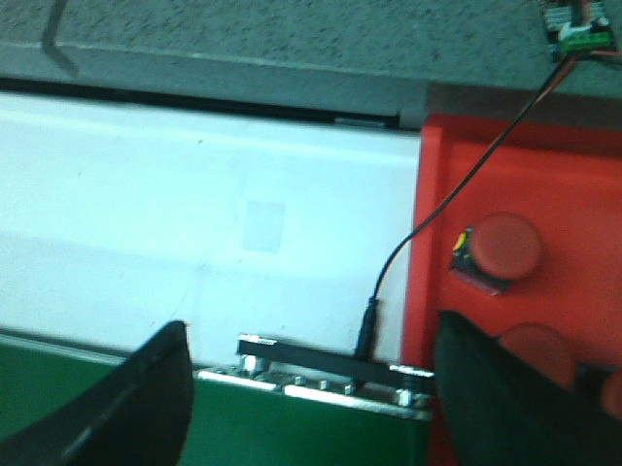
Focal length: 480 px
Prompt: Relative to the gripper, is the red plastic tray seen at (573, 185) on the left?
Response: No

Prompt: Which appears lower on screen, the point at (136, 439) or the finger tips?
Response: The point at (136, 439)

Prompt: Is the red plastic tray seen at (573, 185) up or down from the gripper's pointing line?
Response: Down

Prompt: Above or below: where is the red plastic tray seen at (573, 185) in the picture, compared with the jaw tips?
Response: Above

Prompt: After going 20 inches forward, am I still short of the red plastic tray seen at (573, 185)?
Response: No

